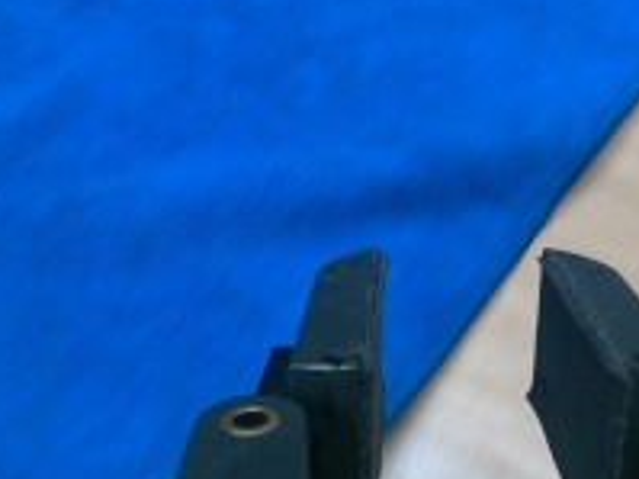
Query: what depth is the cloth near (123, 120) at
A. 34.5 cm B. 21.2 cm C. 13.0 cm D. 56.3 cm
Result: B. 21.2 cm
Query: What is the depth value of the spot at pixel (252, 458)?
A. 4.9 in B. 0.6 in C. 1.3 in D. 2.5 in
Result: D. 2.5 in
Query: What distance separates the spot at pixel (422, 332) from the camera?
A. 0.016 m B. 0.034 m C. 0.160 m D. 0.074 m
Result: C. 0.160 m
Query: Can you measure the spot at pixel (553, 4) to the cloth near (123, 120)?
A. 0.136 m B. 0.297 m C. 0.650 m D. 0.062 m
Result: A. 0.136 m
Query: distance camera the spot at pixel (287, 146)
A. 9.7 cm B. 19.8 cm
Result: B. 19.8 cm
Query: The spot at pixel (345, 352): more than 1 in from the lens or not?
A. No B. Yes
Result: B. Yes
